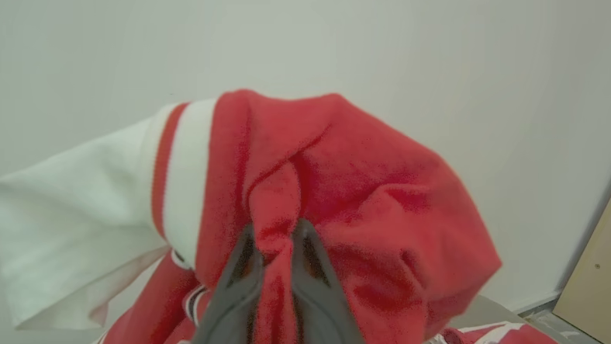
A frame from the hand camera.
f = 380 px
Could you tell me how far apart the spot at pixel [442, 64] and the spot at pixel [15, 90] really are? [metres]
about 0.561 m
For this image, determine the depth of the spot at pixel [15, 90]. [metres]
about 0.317 m
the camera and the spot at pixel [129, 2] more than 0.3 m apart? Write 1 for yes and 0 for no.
1
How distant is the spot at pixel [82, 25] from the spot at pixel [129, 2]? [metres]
about 0.049 m
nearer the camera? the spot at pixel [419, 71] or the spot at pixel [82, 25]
the spot at pixel [82, 25]
